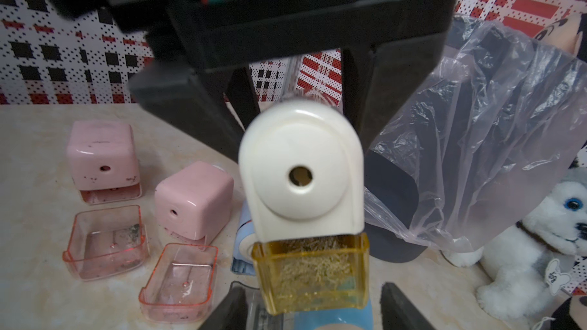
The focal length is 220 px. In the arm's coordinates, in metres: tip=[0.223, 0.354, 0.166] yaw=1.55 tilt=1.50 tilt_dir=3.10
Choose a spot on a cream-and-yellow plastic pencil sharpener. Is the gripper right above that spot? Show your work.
Cream-and-yellow plastic pencil sharpener: at (301, 177)
Spot straight below the gripper: (312, 303)
Error right in the image ≈ -0.019 m
Error up in the image ≈ 0.012 m
Image right, in the arm's axes = (cos(yaw), sin(yaw)) = (cos(1.55), sin(1.55)) = (0.021, 1.000)
Image up, in the arm's axes = (-sin(yaw), cos(yaw)) = (-1.000, 0.021)
Move = error right × image right + error up × image up = -0.019 × (0.021, 1.000) + 0.012 × (-1.000, 0.021) = (-0.012, -0.019) m
Target = tip + move = (0.223, 0.354) + (-0.012, -0.019) = (0.211, 0.335) m
Distance to move = √((-0.012)² + (-0.019)²) = 0.022 m
Lined up (within 0.02 m)? 0.022 ≥ 0.02, so no
